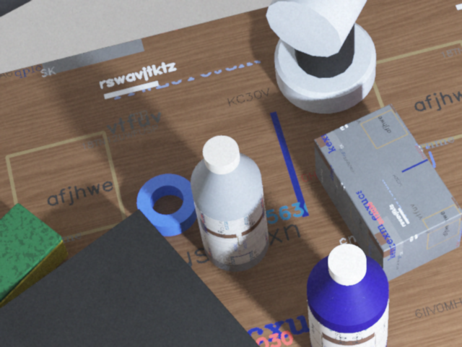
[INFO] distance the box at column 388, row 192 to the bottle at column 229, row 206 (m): 0.15
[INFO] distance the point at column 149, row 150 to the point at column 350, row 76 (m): 0.21
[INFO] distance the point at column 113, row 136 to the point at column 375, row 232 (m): 0.30
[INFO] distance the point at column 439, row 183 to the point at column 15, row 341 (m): 0.40
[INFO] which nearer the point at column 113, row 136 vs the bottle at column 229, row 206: bottle at column 229, row 206
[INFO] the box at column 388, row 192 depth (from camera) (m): 1.25
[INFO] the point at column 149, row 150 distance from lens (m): 1.37
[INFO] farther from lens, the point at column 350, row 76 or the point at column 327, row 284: point at column 350, row 76
